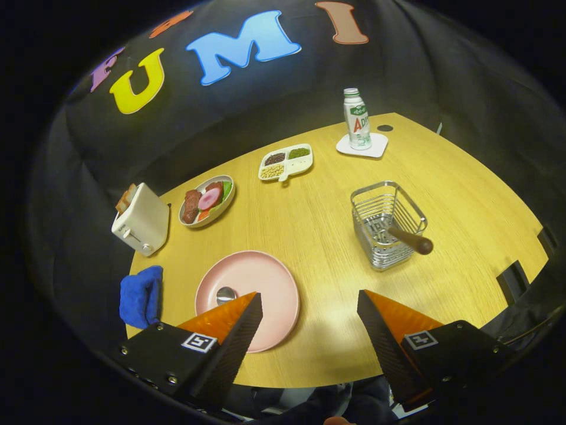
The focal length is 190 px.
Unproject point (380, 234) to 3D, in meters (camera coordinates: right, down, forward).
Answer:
(0.149, 0.037, 0.269)

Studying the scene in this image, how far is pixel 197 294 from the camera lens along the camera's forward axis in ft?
0.956

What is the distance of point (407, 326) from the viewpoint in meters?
0.071

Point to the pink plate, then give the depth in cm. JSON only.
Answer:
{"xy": [277, 283], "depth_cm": 27.7}

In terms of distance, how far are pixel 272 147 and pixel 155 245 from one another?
522 mm

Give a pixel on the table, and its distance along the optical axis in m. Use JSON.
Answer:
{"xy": [460, 194], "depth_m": 0.258}

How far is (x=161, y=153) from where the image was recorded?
2.068 ft

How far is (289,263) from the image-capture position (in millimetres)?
309

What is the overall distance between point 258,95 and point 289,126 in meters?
0.179

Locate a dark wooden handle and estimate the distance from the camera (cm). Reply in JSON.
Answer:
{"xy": [410, 241], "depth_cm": 13.0}

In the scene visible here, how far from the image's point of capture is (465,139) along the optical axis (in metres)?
0.403

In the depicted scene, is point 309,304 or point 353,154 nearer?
point 309,304

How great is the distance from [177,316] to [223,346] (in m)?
0.360

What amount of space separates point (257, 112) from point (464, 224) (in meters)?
0.684

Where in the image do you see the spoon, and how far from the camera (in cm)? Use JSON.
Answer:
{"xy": [226, 294], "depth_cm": 28.9}

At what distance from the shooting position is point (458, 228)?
0.728 ft

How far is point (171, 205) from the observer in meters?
0.653

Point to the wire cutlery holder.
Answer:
(387, 224)

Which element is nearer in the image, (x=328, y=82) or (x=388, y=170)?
(x=388, y=170)

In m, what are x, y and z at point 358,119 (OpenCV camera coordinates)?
(0.169, -0.258, 0.386)

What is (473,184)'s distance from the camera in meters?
0.256

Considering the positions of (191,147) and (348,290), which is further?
(191,147)
